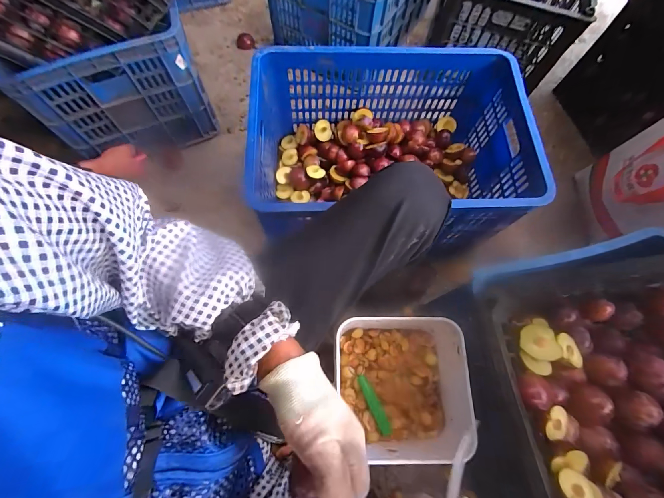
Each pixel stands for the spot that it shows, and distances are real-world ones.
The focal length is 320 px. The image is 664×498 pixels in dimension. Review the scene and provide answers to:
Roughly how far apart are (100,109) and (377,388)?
85.9 cm

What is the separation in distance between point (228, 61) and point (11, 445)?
3.908ft

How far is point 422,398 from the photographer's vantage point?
60.1 centimetres

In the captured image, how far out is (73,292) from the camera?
0.199m

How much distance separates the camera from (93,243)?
0.789 feet

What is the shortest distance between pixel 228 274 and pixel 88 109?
0.700 m

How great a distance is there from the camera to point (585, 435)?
0.491 metres

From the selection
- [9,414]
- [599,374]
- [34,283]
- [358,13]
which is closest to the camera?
[9,414]

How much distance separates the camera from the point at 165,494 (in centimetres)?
27.9

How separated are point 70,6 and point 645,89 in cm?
131.7

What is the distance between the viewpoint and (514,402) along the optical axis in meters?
0.417

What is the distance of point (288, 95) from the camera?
0.750 meters

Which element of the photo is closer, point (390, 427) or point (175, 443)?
point (175, 443)

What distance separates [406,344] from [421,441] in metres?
0.171

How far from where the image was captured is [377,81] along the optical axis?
0.719 metres

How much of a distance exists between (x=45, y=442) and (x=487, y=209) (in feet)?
1.952

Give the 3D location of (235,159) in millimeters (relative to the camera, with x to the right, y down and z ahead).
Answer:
(-281, -259, 917)

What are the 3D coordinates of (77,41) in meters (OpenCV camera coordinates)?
(-0.541, -0.443, 0.672)

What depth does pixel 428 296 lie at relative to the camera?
2.561 feet

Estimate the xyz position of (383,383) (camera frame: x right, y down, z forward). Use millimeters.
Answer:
(100, 260, 611)

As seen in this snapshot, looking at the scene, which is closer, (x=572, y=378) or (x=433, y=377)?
(x=572, y=378)

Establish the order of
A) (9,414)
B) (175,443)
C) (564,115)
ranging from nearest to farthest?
1. (9,414)
2. (175,443)
3. (564,115)

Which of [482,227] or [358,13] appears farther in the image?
[358,13]
